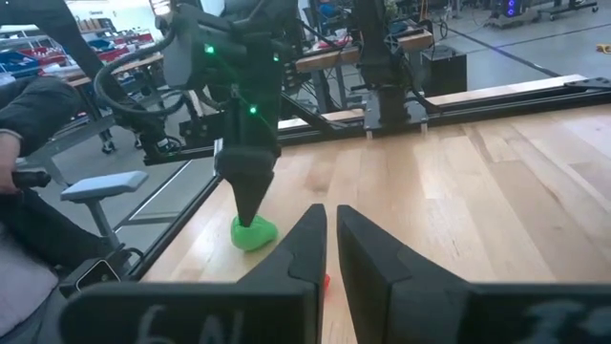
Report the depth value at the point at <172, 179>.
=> I'd estimate 3037 millimeters.
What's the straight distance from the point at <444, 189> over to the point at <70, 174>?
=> Straight line: 4073 millimeters.
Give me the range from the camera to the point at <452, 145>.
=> About 540 millimeters from the camera.
